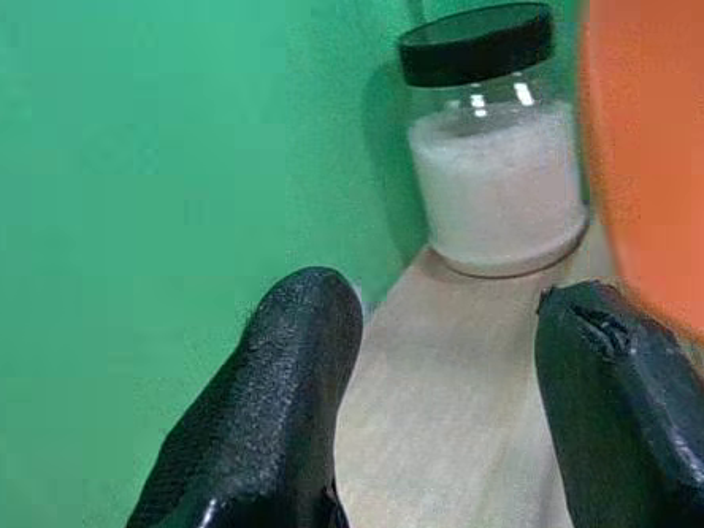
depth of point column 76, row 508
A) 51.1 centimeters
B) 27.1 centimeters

B

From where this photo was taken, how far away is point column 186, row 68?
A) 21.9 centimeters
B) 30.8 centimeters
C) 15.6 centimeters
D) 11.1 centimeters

B

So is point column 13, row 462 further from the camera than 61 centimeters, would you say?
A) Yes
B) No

B

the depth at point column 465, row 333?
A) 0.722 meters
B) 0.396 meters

B

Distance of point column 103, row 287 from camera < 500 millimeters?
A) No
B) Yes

B

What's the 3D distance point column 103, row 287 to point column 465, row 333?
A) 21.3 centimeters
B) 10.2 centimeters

A

